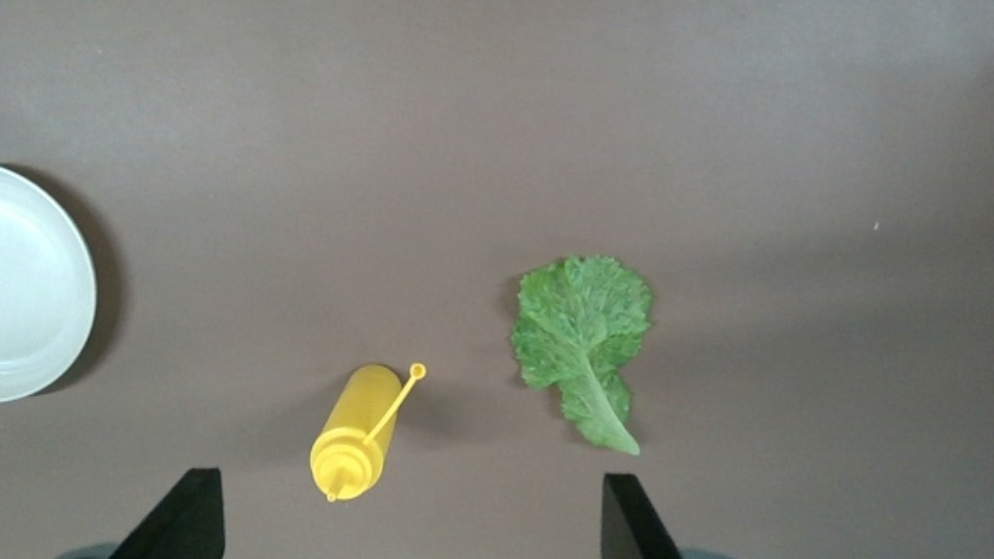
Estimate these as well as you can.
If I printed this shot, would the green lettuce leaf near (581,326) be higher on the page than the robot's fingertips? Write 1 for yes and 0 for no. 1.
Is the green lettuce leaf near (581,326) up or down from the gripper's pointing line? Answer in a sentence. To aim directly at the green lettuce leaf near (581,326), the end effector must shift, in its own frame, down.
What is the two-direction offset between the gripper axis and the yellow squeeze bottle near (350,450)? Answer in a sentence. To line the gripper up with the yellow squeeze bottle near (350,450) in its own frame, it should move 2.3 inches left and 3.7 inches down.
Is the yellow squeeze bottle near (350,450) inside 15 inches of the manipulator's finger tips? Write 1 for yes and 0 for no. 1
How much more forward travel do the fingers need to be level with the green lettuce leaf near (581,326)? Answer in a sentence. Moving straight along its axis, the tool tip reaches the level of the green lettuce leaf near (581,326) after 14.3 inches.
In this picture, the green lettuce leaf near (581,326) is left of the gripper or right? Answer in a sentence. Relative to the gripper, the green lettuce leaf near (581,326) is on the right.
